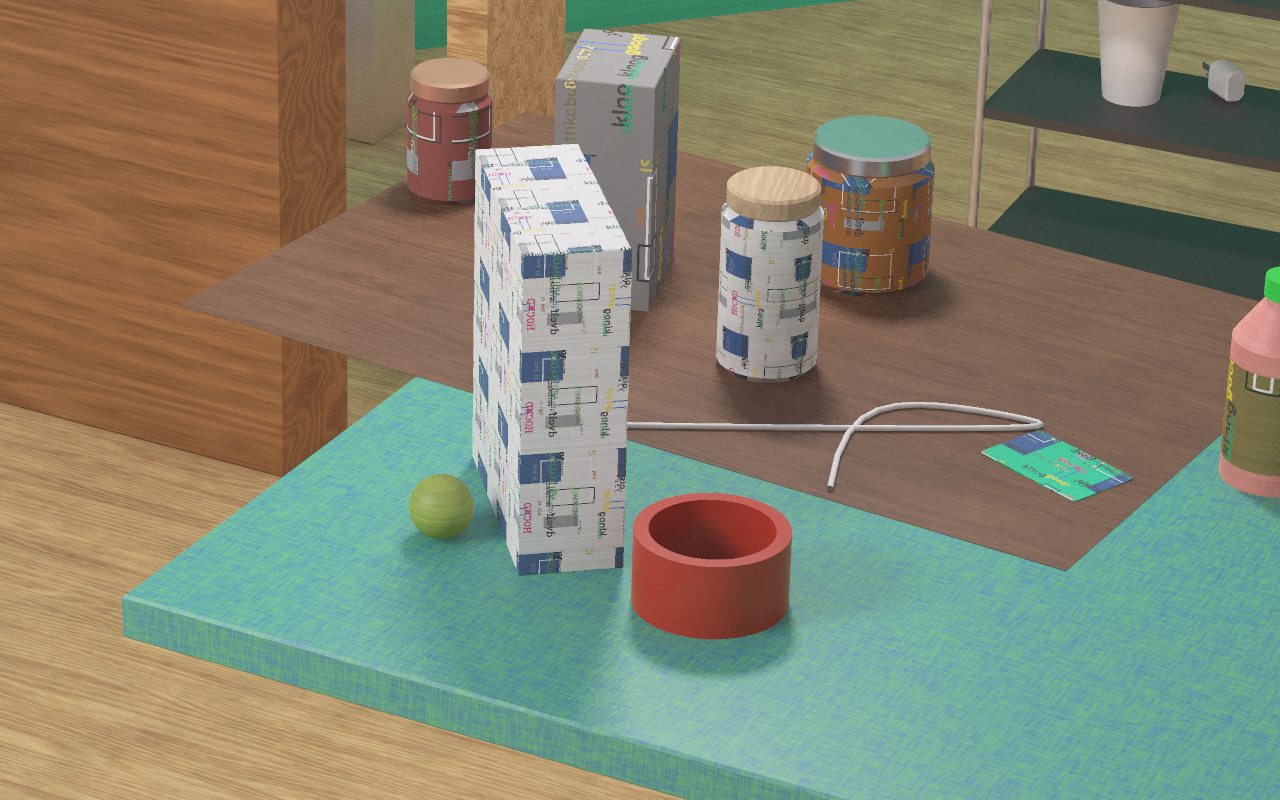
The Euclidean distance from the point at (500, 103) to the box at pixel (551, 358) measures 5.5 feet.
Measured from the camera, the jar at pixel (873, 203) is 9.2 feet away.
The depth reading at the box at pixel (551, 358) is 7.9 feet.
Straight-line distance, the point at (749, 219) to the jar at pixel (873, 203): 0.5 feet.
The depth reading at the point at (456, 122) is 9.6 feet.
